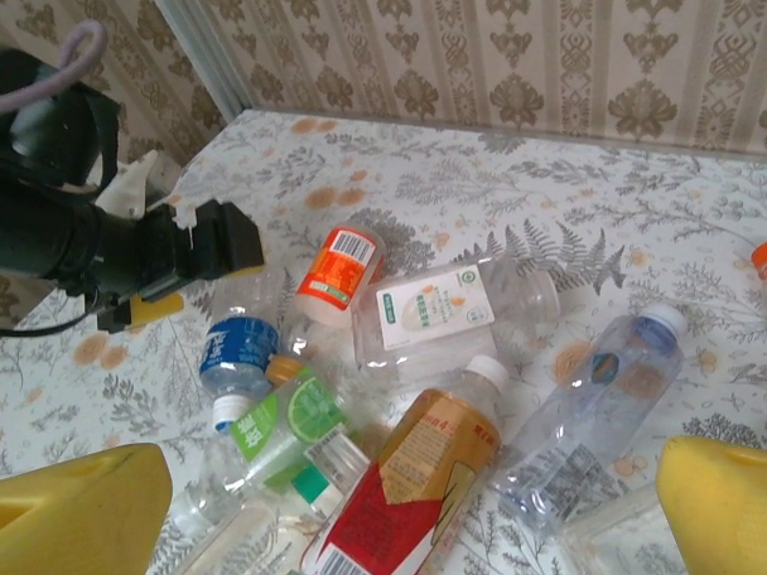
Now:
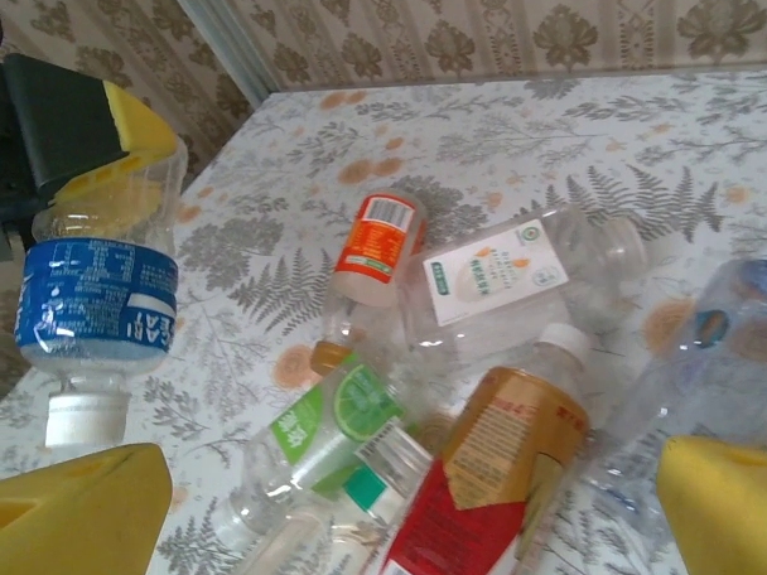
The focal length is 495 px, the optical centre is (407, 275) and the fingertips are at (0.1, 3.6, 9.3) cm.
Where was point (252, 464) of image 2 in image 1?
[208, 460]
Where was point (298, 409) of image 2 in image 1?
[255, 413]
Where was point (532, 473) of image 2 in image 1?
[450, 477]
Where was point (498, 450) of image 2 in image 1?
[424, 458]
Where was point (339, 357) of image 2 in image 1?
[293, 371]
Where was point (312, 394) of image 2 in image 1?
[268, 401]
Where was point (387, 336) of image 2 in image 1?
[338, 353]
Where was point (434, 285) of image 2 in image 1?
[384, 314]
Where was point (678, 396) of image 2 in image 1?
[573, 421]
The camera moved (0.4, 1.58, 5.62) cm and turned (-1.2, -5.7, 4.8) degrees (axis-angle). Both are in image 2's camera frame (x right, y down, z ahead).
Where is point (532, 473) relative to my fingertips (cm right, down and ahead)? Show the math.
In image 1: (450, 477)
Lens distortion: small, but the parallax is too slight for a reliable depth
Estimated depth ≈ 24.0 cm
Right of the camera = (x - centre x) * depth / focal length = (532 - 407) * 24.0 / 495 = 6.1 cm
Down from the camera = (y - centre y) * depth / focal length = (473 - 275) * 24.0 / 495 = 9.6 cm
From the fingertips = (right, down, depth) - fingertips = (6.1, 9.6, 24.0) - (0.1, 3.6, 9.3) = (6.0, 6.0, 14.7) cm
Is that point where the fingertips would close? no
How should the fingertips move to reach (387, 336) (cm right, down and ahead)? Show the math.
In image 1: (338, 353)
Lens distortion: small, but the parallax is too slight for a reliable depth
Estimated depth ≈ 35.2 cm
Right of the camera = (x - centre x) * depth / focal length = (387 - 407) * 35.2 / 495 = -1.4 cm
Down from the camera = (y - centre y) * depth / focal length = (336 - 275) * 35.2 / 495 = 4.3 cm
From the fingertips = (right, down, depth) - fingertips = (-1.4, 4.3, 35.2) - (0.1, 3.6, 9.3) = (-1.5, 0.7, 25.9) cm
Is that point where the fingertips would close? no
